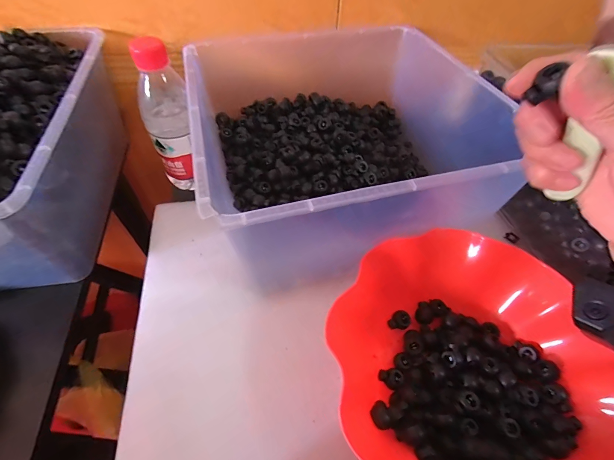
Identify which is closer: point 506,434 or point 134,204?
point 506,434

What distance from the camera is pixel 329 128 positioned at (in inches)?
16.24

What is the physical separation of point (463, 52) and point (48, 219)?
586mm

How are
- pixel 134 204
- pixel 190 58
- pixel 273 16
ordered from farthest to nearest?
1. pixel 134 204
2. pixel 273 16
3. pixel 190 58

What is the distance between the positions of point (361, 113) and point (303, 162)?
15.4 cm

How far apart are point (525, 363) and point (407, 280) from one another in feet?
0.403

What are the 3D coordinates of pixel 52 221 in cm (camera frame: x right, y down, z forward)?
(-22.7, -0.8, 28.6)

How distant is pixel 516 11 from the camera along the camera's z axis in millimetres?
485

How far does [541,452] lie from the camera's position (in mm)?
235

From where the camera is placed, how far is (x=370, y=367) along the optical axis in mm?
286

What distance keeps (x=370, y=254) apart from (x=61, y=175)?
11.86 inches

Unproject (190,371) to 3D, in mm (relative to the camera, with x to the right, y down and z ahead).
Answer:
(-107, 129, 293)

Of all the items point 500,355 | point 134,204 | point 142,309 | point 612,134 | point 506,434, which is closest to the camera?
point 612,134

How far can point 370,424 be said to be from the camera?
23.9 centimetres

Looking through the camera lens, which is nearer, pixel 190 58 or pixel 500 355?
pixel 500 355

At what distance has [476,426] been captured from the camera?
0.826 feet

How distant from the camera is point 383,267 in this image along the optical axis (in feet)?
0.988

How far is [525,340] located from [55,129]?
0.473 m

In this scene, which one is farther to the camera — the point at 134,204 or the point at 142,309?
the point at 134,204

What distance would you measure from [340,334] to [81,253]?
28.4 centimetres

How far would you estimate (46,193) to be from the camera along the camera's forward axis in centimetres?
27.7

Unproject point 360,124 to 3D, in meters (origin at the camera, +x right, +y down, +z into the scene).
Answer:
(0.075, -0.148, 0.450)

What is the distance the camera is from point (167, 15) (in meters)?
0.392
